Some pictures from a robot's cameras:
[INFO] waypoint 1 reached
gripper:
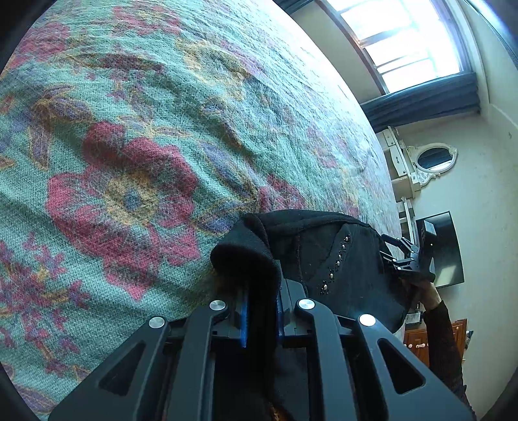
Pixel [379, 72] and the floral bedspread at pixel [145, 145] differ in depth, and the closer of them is the floral bedspread at pixel [145, 145].
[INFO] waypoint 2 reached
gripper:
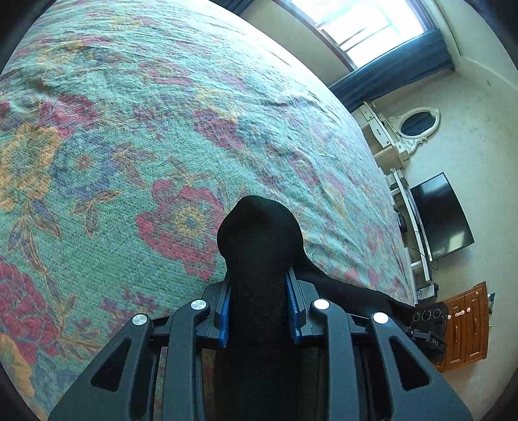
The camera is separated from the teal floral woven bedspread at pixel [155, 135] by 14.7 cm.
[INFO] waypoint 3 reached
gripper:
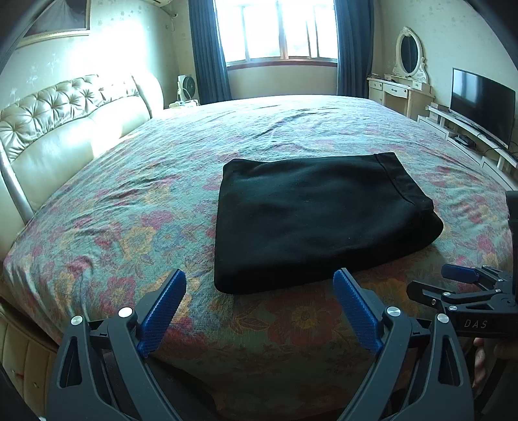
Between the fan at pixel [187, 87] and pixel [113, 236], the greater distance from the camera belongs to the fan at pixel [187, 87].
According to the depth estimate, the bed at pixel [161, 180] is 41.6 cm from the camera.
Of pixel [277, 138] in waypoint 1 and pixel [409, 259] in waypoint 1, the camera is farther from pixel [409, 259] in waypoint 1.
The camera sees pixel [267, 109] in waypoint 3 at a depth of 88.3 cm.
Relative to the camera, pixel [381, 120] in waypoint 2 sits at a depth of 231.7 cm.
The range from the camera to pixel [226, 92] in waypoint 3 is 249.6 cm.
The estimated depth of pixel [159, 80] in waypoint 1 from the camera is 11.3 cm.
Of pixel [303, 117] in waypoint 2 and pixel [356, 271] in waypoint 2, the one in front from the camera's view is pixel [356, 271] in waypoint 2.
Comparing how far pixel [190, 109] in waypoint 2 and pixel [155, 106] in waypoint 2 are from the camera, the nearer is pixel [155, 106] in waypoint 2.
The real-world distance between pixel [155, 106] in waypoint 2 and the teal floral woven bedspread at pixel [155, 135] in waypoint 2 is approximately 4.3 cm.
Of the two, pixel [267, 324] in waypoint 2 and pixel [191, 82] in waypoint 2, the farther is pixel [191, 82] in waypoint 2.
